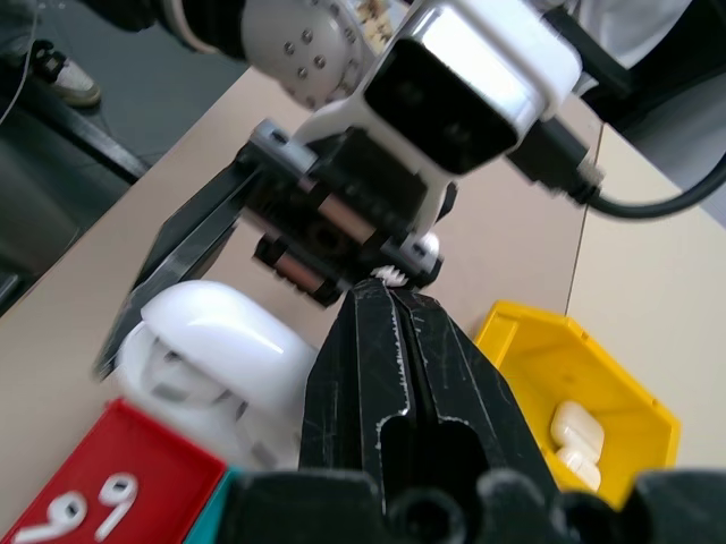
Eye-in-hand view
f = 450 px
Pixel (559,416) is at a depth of 36.4 cm.
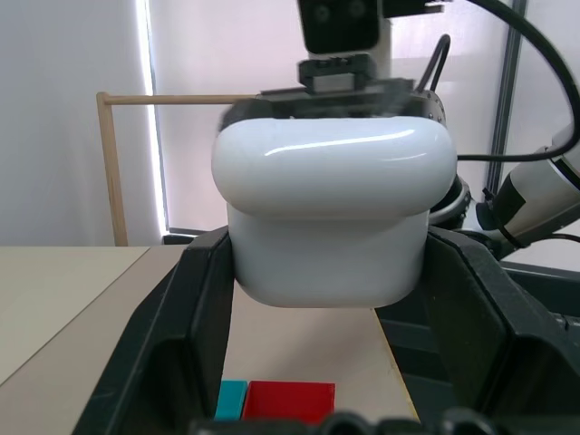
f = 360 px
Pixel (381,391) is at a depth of 32.6 cm.
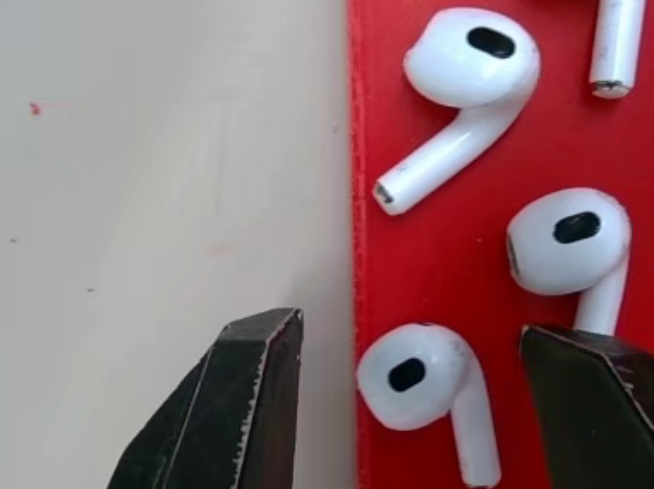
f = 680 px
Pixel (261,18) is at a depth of 10.6 cm.
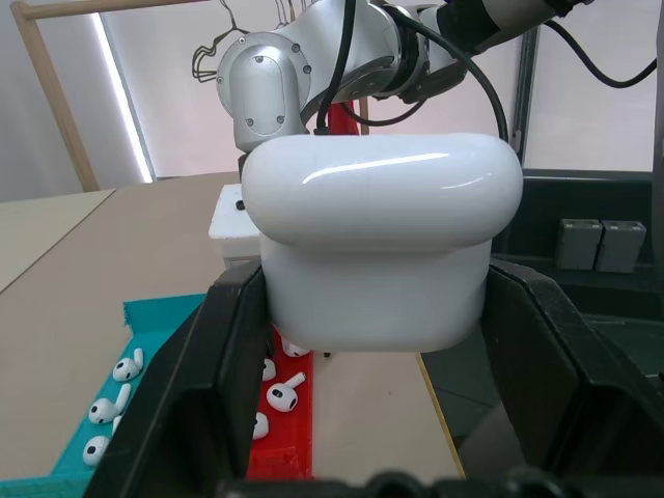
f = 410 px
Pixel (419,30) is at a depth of 27.9 cm.
